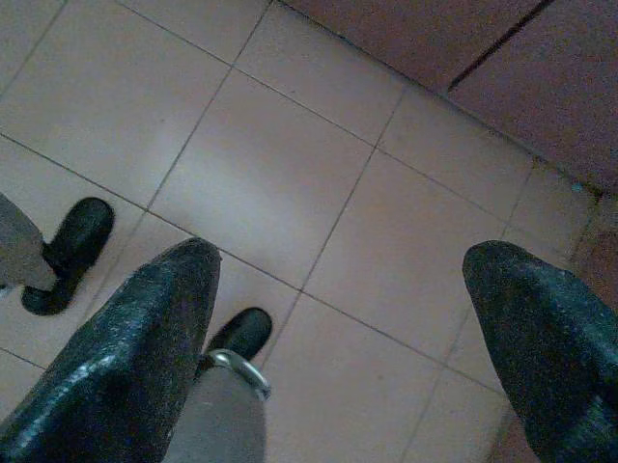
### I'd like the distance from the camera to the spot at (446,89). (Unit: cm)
67.4

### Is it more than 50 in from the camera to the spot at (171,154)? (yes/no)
no

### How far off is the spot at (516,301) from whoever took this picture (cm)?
7.6

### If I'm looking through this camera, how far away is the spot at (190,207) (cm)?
65.1

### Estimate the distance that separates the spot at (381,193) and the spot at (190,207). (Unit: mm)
336

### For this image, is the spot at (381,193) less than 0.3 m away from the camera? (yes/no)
no

